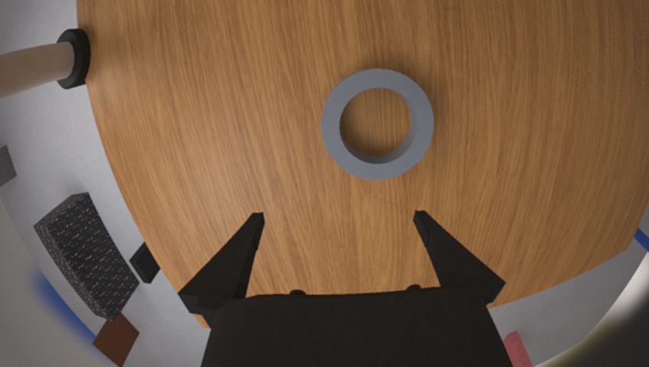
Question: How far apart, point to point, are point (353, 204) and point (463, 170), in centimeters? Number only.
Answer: 14

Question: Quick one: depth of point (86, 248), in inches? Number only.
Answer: 44

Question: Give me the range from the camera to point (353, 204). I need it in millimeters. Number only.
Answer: 302

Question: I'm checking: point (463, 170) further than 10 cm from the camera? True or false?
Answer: True

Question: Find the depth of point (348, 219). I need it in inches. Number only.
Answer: 12

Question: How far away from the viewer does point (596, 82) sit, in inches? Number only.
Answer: 8

